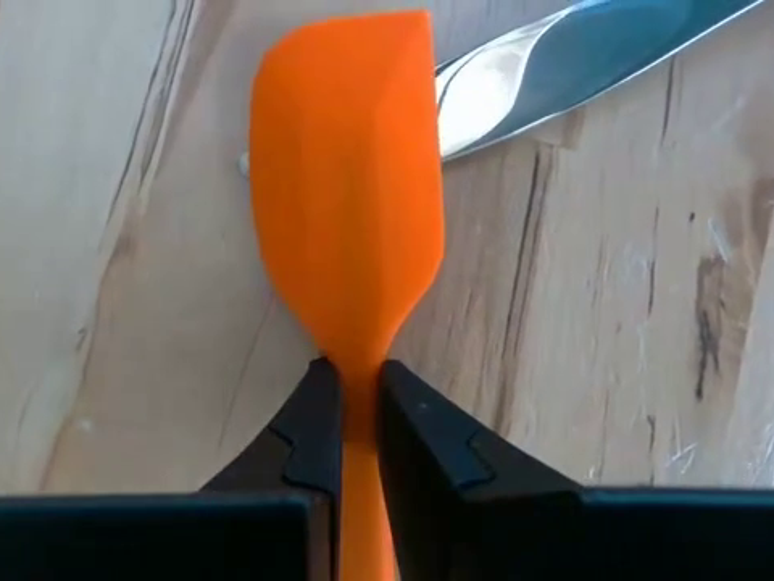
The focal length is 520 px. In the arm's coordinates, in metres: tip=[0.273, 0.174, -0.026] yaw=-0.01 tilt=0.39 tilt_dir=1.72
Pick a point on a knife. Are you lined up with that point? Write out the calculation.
Knife: at (557, 62)
Going straight down, the gripper lands at: (362, 379)
Offset right in the image ≈ 0.035 m
Offset up in the image ≈ 0.060 m
Image right, in the arm's axes = (cos(yaw), sin(yaw)) = (cos(-0.01), sin(-0.01)) = (1.000, -0.010)
Image up, in the arm's axes = (-sin(yaw), cos(yaw)) = (0.010, 1.000)
Move = offset right * image right + offset up * image up = 0.035 * (1.000, -0.010) + 0.060 * (0.010, 1.000) = (0.036, 0.060) m
New position = tip + move = (0.273, 0.174) + (0.036, 0.060) = (0.309, 0.234) m
Length of the move = sqrt(0.036^2 + 0.060^2) = 0.070 m
Lined up (within 0.02 m)? 0.070 >= 0.02, so no
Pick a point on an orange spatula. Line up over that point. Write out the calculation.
Orange spatula: at (345, 163)
Going straight down, the gripper lands at: (362, 379)
Offset right in the image ≈ -0.003 m
Offset up in the image ≈ 0.040 m
Image right, in the arm's axes = (cos(yaw), sin(yaw)) = (cos(-0.01), sin(-0.01)) = (1.000, -0.010)
Image up, in the arm's axes = (-sin(yaw), cos(yaw)) = (0.010, 1.000)
Move = offset right * image right + offset up * image up = -0.003 * (1.000, -0.010) + 0.040 * (0.010, 1.000) = (-0.003, 0.040) m
New position = tip + move = (0.273, 0.174) + (-0.003, 0.040) = (0.270, 0.214) m
Length of the move = sqrt((-0.003)^2 + 0.040^2) = 0.040 m
Lined up to begin with (within 0.02 m)? 0.040 >= 0.02, so no
